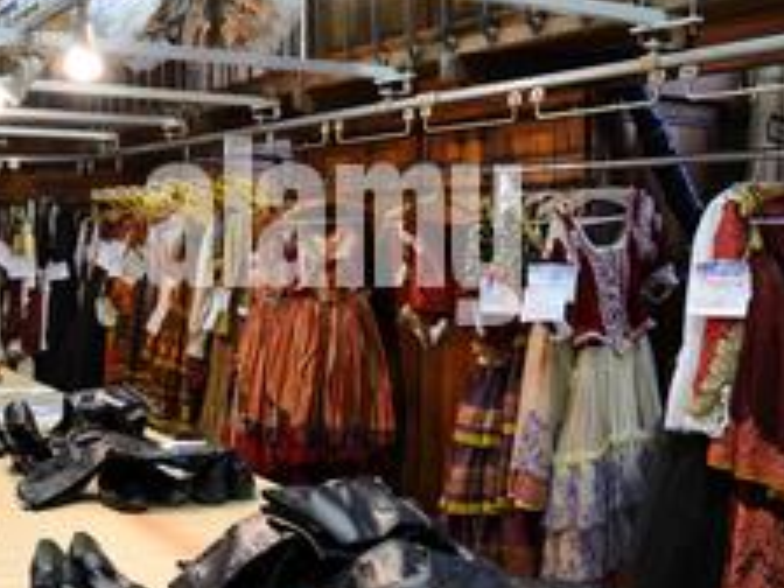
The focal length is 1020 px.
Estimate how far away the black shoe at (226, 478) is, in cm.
256.5
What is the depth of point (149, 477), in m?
2.541
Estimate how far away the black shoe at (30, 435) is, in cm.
300.6
